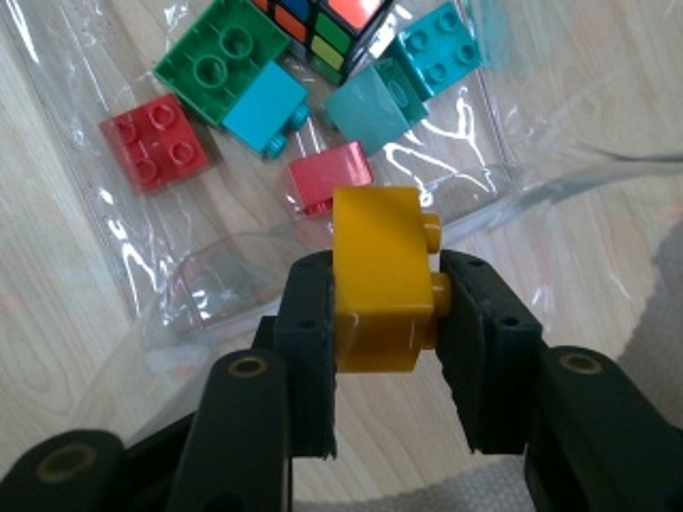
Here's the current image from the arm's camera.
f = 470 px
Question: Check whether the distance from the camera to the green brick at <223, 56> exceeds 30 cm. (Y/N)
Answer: N

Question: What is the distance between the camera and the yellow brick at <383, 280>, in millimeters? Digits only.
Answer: 95

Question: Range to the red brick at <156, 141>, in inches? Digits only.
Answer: 7.4

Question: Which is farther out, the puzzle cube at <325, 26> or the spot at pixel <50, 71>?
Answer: spot at pixel <50, 71>

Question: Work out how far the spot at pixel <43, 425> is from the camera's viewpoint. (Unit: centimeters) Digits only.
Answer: 20.8

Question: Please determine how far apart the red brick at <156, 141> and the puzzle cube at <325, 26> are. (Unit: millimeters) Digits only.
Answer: 81

